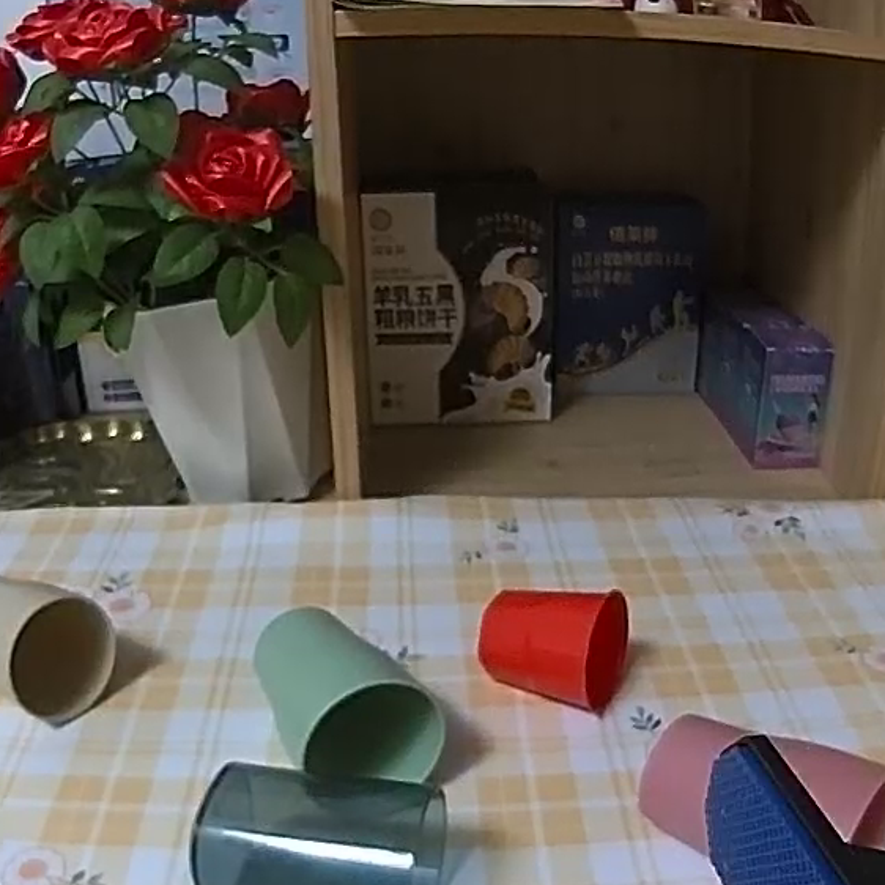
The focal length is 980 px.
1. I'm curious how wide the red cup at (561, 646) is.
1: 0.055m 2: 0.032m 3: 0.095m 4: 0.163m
1
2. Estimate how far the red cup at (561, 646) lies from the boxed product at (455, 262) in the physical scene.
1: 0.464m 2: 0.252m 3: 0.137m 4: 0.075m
1
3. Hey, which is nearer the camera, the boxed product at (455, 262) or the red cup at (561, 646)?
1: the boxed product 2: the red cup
2
